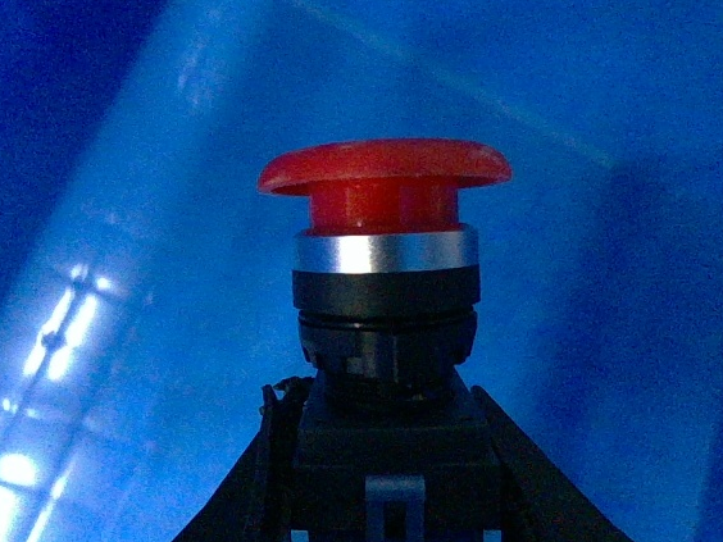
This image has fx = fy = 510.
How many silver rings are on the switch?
There is one silver ring on the switch.
I want to know how far the spot at pixel (x=313, y=520) is from the camera.
7.4 centimetres.
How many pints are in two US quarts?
There are four US pints in two US quarts.
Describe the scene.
A push-button switch with a wide, rounded top, a silver ring and a black body is held upright at the bottom centre by dark gripper jaws. Behind it is a smooth blue surface with soft shadows and a faint pale line. Bright light reflects off the surface on the left.
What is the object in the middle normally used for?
It looks like a mushroom-head push button, the kind normally pressed to stop a machine quickly in an emergency.
